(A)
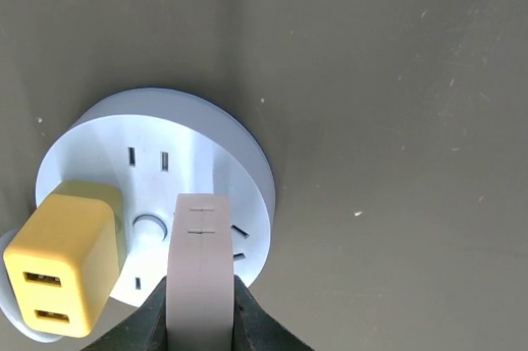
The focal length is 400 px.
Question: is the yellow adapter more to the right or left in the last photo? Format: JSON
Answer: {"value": "left"}

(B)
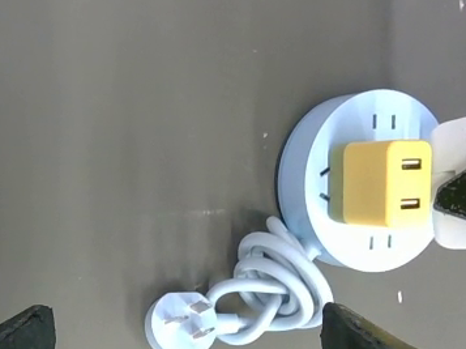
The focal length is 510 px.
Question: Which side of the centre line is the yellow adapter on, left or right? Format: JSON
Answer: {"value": "right"}

